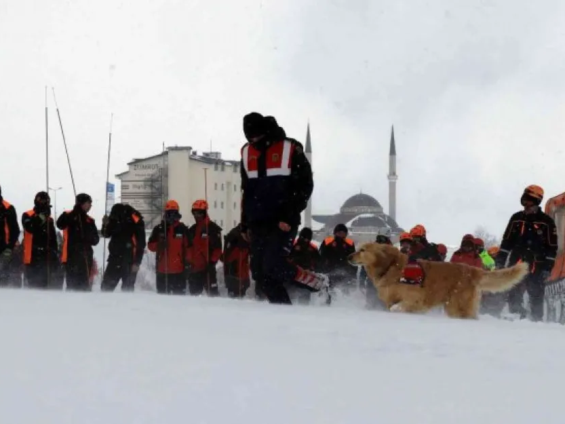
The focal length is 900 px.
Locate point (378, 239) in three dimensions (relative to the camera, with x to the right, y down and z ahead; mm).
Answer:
(1448, 408, 13539)

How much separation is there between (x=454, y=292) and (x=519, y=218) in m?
2.53

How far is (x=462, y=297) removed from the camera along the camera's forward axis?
7.98 meters

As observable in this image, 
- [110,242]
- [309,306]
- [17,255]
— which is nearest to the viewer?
[309,306]

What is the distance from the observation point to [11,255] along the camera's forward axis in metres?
11.3

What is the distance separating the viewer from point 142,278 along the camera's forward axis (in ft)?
80.9

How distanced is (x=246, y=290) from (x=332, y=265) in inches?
51.6

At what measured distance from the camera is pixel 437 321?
676cm

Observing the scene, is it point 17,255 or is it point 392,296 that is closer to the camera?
point 392,296

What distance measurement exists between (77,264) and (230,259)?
214 cm

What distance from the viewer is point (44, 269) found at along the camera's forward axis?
11481 millimetres

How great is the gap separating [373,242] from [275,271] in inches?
67.8

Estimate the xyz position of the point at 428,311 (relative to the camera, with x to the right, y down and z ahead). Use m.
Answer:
(1.31, 0.89, 8.06)

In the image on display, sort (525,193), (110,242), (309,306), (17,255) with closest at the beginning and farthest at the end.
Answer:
(309,306) < (525,193) < (110,242) < (17,255)

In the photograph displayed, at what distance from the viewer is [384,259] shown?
8310mm

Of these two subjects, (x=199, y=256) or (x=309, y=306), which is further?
(x=199, y=256)

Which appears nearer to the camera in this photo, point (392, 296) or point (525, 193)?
point (392, 296)

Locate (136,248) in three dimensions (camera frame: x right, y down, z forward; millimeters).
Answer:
(-1944, 488, 12047)

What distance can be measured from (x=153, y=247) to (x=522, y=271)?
5.90 metres

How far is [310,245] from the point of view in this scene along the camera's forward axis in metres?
13.0

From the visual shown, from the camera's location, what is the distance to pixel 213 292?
12582 mm

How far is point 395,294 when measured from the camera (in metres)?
8.14

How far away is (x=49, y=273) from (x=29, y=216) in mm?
766
